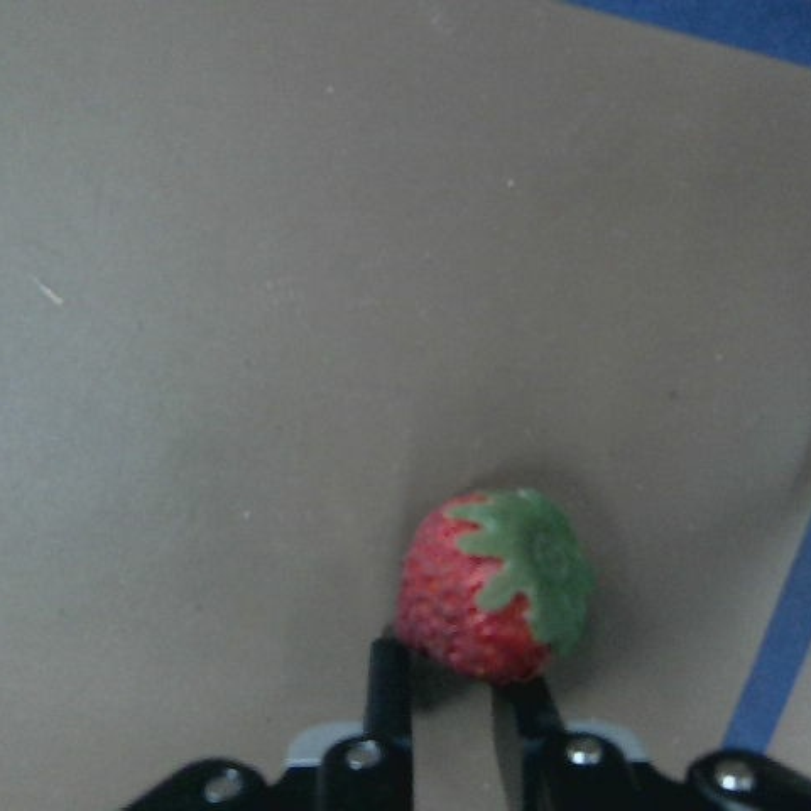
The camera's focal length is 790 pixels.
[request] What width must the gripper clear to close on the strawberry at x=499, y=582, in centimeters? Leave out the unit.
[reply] 3.2
